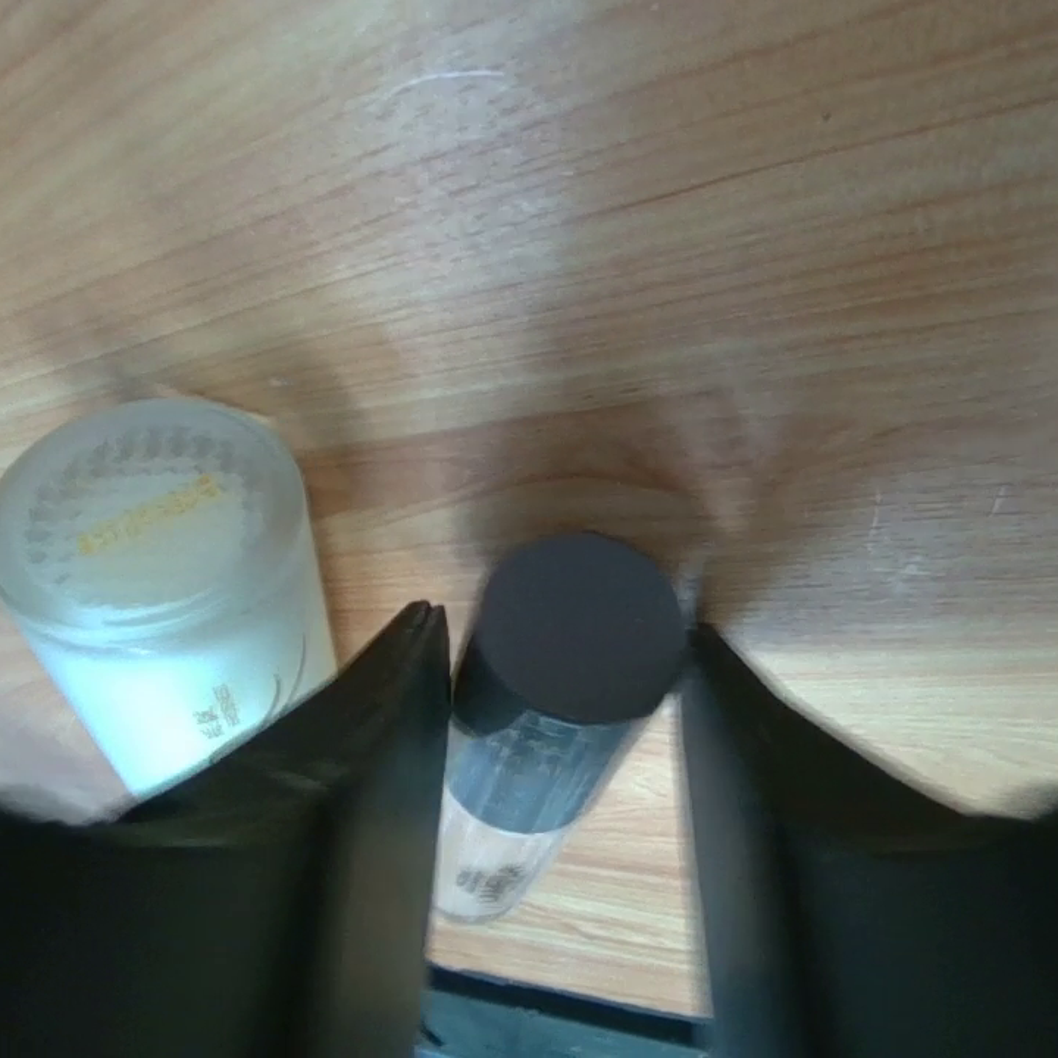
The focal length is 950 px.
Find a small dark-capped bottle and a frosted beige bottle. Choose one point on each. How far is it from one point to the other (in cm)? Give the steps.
Small dark-capped bottle: at (573, 629), depth ≈ 12.7 cm
Frosted beige bottle: at (165, 584), depth ≈ 12.7 cm
Difference in the image plane ≈ 5.5 cm
Depth difference = 12.7 - 12.7 = 0.0 cm
Distance = √(difference in the image plane² + depth difference²) = √(5.5² + 0.0²) = 5.5 cm
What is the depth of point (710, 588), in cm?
14.5
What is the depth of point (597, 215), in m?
0.10
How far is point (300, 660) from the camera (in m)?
0.14
